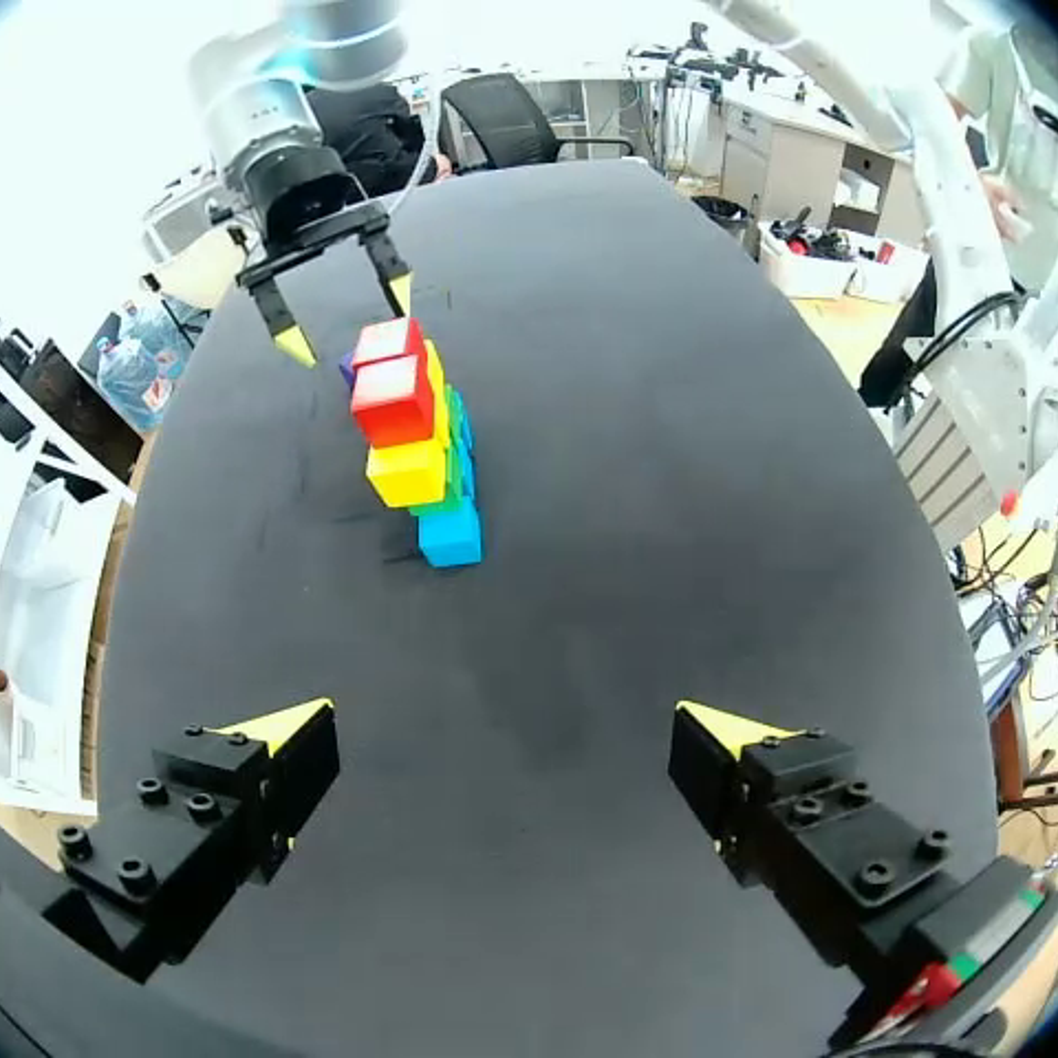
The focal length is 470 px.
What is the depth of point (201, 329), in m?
1.443
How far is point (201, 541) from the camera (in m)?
0.321
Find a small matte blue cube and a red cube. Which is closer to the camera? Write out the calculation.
Small matte blue cube: pixel (448, 534), depth ≈ 25.6 cm
Red cube: pixel (395, 408), depth ≈ 19.2 cm
Depths: 19.2 < 25.6
Answer: red cube
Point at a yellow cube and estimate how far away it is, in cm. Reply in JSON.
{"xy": [404, 472], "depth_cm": 20.8}
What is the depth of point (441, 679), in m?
0.250
